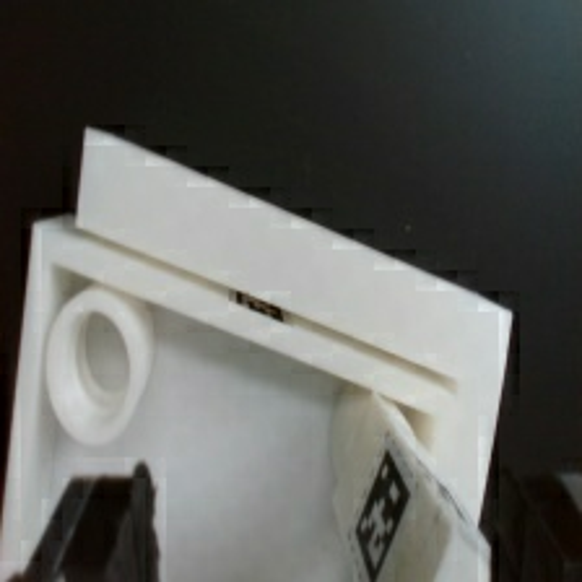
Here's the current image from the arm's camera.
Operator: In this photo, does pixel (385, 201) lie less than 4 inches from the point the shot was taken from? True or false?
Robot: false
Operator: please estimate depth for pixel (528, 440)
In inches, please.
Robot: 8.2 inches
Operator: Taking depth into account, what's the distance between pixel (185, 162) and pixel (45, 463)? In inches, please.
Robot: 3.5 inches
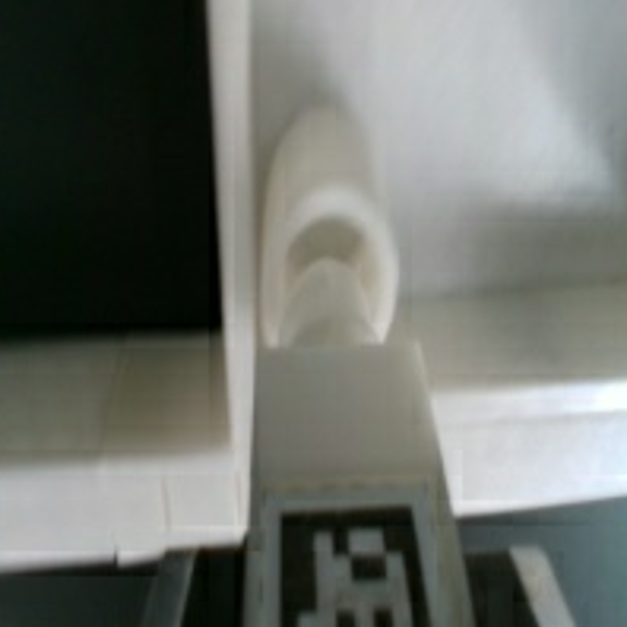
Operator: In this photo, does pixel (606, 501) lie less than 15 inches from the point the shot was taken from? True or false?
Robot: true
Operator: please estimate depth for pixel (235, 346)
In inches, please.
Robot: 4.6 inches
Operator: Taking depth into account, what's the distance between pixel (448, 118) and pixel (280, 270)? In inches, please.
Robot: 2.3 inches
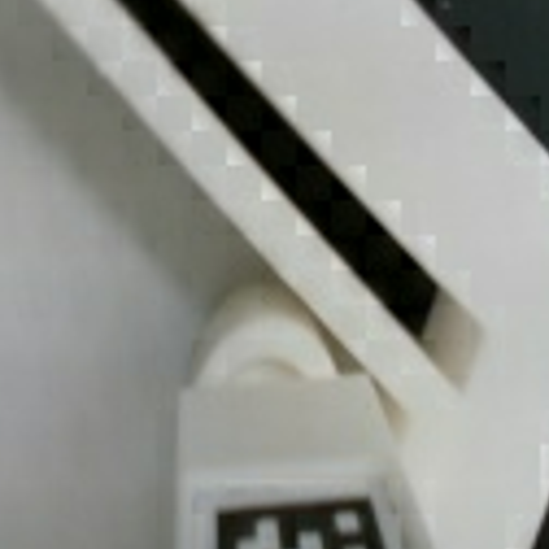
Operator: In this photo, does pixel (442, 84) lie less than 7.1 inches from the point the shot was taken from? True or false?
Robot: true
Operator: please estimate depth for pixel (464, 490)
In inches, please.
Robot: 4.8 inches
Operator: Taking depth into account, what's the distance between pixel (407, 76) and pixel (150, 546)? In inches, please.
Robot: 3.0 inches
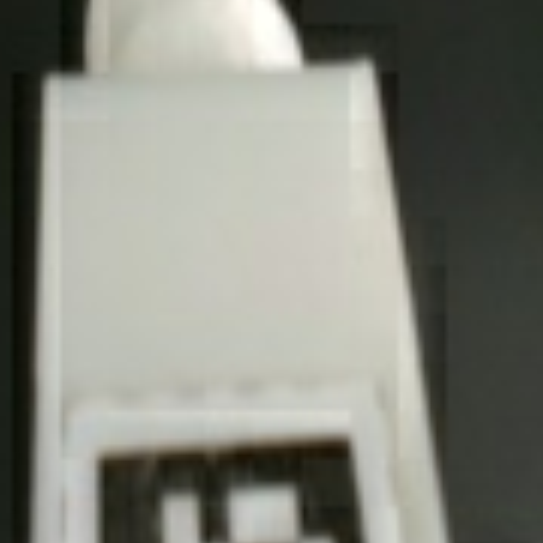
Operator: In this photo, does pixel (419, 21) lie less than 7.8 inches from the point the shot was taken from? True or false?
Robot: false
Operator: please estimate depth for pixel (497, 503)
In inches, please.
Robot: 10.0 inches
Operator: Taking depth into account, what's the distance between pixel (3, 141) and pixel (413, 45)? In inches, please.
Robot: 4.8 inches
